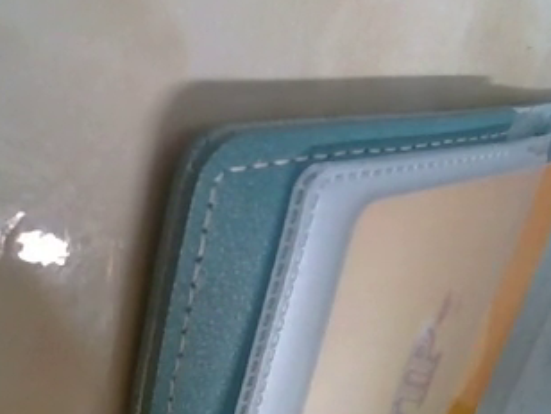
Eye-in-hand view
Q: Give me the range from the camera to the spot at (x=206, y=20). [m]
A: 0.065
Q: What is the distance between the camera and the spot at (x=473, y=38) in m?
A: 0.099
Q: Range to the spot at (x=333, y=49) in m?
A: 0.079
